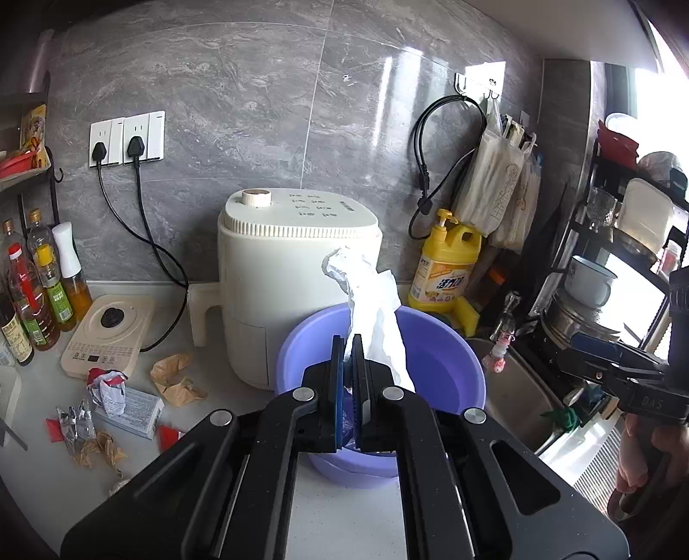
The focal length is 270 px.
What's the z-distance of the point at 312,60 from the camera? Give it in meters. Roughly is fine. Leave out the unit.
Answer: 0.34
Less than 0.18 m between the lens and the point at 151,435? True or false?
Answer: False.
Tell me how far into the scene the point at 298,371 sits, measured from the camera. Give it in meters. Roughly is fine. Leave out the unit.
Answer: 0.24
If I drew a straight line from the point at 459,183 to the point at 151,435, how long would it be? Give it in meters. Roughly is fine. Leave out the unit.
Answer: 0.72
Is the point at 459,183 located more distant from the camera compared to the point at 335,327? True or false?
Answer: True.
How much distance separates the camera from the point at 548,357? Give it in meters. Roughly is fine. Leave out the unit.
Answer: 0.44
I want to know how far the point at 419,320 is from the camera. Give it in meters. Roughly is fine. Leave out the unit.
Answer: 0.29
